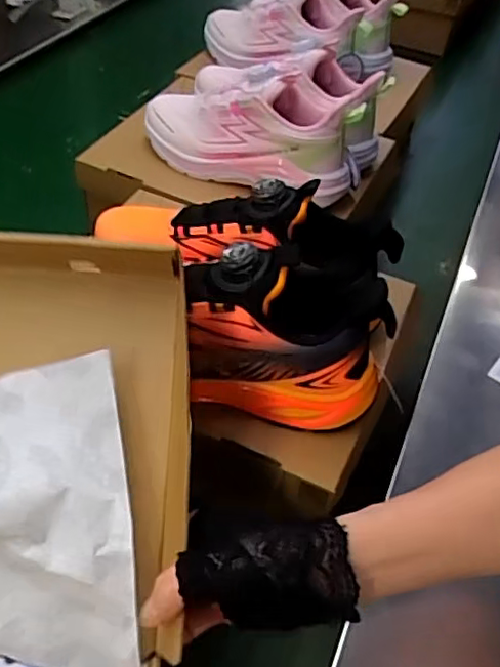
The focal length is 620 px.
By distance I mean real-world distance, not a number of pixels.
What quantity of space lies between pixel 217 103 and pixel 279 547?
486 millimetres

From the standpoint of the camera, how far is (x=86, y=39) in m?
1.12

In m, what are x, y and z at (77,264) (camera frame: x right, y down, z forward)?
(-0.120, -0.048, 0.424)

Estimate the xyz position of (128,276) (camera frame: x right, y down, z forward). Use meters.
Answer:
(-0.084, -0.040, 0.423)

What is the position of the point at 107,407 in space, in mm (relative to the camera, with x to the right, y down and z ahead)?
(-88, 45, 378)

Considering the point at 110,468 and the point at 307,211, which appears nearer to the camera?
the point at 110,468

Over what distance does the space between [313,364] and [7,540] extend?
223 mm

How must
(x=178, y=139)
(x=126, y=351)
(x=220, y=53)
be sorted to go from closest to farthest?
(x=126, y=351)
(x=178, y=139)
(x=220, y=53)

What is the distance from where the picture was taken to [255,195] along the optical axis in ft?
1.62

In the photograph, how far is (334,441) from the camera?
1.567 feet

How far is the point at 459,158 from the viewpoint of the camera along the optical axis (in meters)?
1.07

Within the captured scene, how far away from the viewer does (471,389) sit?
64.7 centimetres

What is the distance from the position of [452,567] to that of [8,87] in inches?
38.13

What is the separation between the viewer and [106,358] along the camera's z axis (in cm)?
38.2

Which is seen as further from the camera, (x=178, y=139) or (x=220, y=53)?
(x=220, y=53)

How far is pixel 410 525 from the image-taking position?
1.176ft

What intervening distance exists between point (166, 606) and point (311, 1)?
2.504 ft

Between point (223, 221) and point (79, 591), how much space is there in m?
0.29

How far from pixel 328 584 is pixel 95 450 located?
15.4 centimetres

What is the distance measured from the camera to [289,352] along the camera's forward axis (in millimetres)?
433

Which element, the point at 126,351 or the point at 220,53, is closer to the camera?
the point at 126,351

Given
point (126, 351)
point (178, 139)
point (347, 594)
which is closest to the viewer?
point (347, 594)

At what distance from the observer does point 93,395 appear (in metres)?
0.38
